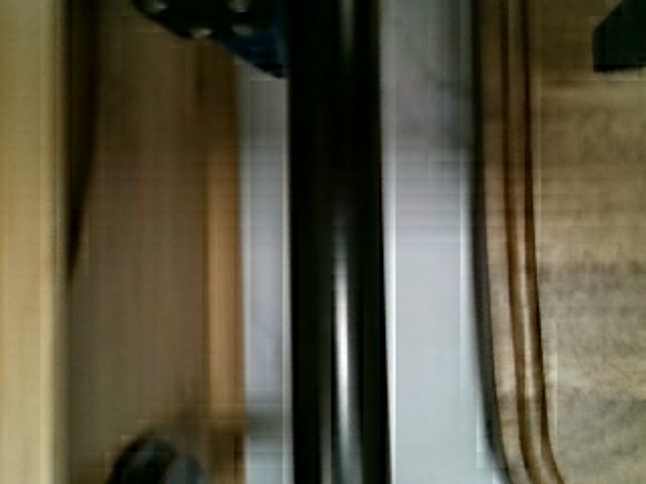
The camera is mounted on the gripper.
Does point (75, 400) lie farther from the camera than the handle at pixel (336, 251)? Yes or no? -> no
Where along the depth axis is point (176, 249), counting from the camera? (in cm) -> 16
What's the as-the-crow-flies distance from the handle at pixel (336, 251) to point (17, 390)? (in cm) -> 7
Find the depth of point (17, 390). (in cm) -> 10
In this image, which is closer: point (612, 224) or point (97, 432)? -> point (97, 432)
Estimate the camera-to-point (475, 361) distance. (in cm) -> 22
